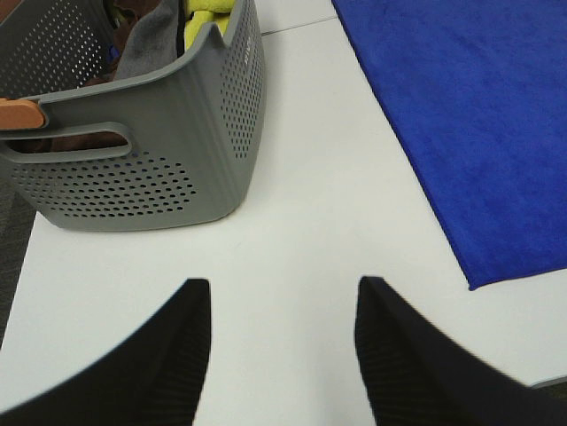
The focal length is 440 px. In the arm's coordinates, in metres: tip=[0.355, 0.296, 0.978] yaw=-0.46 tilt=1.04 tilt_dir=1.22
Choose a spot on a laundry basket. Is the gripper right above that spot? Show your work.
Laundry basket: pixel (176, 168)
Spot straight below the gripper: below the picture
Error right in the picture ≈ -0.123 m
Error up in the picture ≈ 0.214 m
Picture right, in the arm's axes = (cos(yaw), sin(yaw)) = (cos(-0.46), sin(-0.46)) = (0.896, -0.444)
Picture up, in the arm's axes = (-sin(yaw), cos(yaw)) = (0.444, 0.896)
Move = error right · picture right + error up · picture up = -0.123 · (0.896, -0.444) + 0.214 · (0.444, 0.896) = (-0.015, 0.246) m
Goal = tip + move = (0.355, 0.296) + (-0.015, 0.246) = (0.340, 0.542) m
Length of the move = √((-0.015)² + 0.246²) = 0.246 m
Lined up (within 0.02 m)? 0.246 ≥ 0.02, so no
